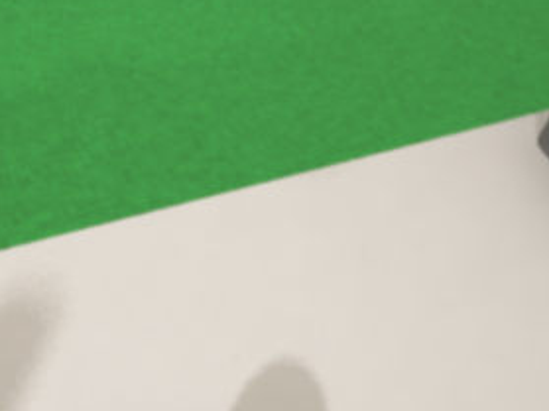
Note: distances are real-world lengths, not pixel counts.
Measure the straight-line distance from the point at (426,327) to the point at (48,67). Answer: 141 cm.
Measure the straight-line distance from the point at (498,238) to the point at (52,18). Answer: 160 cm.
Which is closer to where the photo was taken from, the point at (52,18) or the point at (498,238)? Answer: The point at (498,238).
Between the point at (48,67) and the point at (426,327), which is at greater depth? Answer: The point at (48,67).
